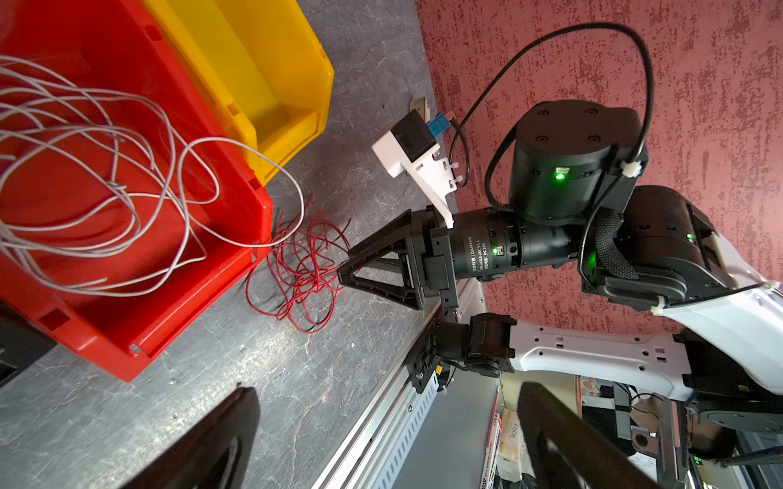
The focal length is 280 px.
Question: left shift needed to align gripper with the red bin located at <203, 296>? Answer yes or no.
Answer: Yes.

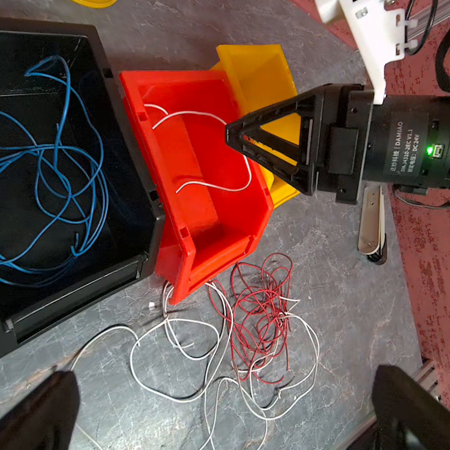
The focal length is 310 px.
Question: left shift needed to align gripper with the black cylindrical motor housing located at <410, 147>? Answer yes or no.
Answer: No.

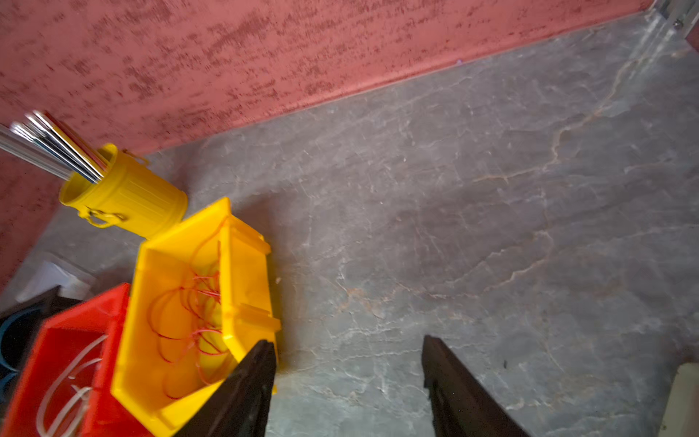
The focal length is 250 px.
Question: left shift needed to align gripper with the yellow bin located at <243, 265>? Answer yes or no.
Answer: Yes.

